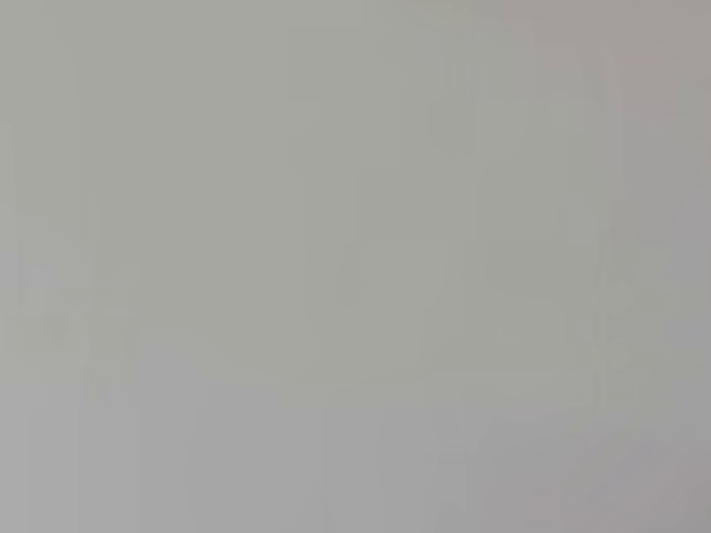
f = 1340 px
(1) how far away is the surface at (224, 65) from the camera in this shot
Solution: 424 millimetres
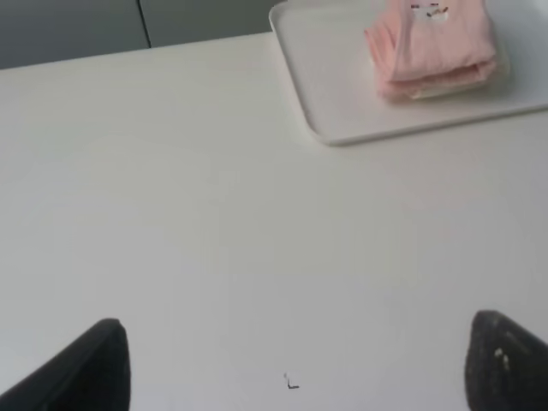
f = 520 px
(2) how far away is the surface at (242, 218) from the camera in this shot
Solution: 511 millimetres
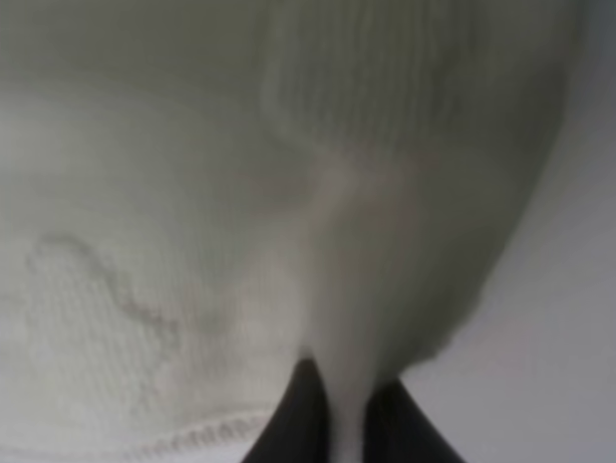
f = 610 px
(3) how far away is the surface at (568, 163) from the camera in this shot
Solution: 106 millimetres
